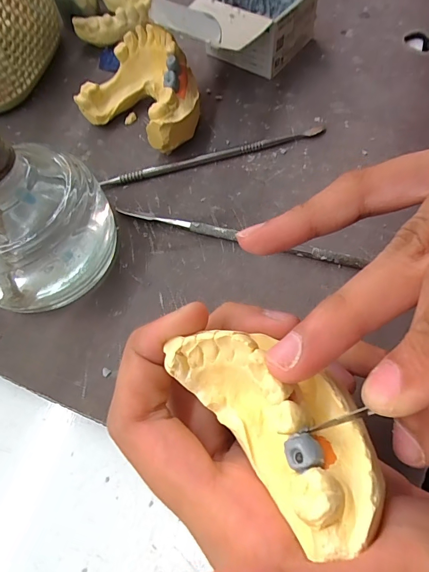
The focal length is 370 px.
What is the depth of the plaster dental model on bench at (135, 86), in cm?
21.5
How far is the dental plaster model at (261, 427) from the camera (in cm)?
9.4
